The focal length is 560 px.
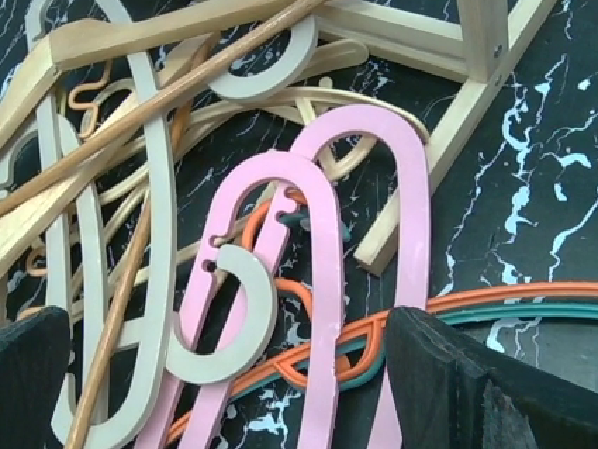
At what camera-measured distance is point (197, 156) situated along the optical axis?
16.12 inches

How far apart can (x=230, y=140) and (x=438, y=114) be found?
0.478ft

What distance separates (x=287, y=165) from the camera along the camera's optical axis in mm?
308

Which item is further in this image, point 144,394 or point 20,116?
point 20,116

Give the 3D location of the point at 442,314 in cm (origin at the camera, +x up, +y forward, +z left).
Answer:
(-4.8, 29.5, -7.5)

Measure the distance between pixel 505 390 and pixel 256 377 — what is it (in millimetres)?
230

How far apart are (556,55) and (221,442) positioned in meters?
0.305

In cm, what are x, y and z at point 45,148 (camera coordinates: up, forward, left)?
(5.8, 40.9, 19.2)

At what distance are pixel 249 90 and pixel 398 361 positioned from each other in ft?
0.773

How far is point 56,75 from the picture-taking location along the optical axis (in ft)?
1.415

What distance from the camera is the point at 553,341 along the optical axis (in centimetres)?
28.6

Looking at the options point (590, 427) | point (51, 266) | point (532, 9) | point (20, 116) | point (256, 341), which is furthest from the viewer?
point (20, 116)

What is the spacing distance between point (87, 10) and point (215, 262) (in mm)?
346

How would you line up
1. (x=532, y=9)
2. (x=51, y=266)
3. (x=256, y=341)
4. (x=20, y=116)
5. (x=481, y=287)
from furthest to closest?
(x=20, y=116), (x=51, y=266), (x=532, y=9), (x=481, y=287), (x=256, y=341)

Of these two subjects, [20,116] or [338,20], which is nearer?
[338,20]

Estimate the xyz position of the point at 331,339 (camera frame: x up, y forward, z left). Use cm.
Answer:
(-5.8, 27.6, -1.6)

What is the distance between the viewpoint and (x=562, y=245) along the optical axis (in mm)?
302

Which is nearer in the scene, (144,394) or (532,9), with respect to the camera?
(144,394)

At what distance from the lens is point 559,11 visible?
35.4 centimetres

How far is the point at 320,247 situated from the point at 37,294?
10.01 inches

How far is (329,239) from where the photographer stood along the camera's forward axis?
0.287 meters

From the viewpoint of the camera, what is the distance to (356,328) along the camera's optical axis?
0.964ft

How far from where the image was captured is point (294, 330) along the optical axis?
13.10 inches
